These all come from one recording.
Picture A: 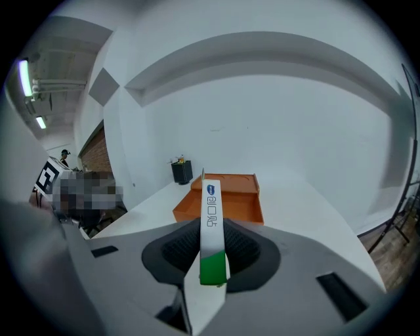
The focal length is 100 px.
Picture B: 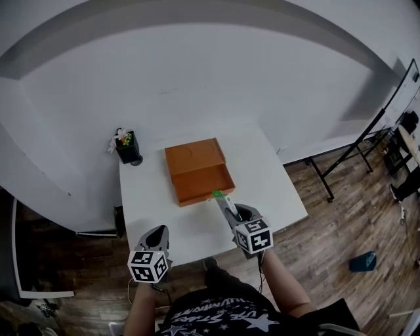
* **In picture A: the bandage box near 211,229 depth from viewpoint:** 9.3 centimeters
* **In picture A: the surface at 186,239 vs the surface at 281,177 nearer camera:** the surface at 186,239
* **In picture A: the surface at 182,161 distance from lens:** 65.9 centimeters
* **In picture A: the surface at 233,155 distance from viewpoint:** 58.5 centimeters
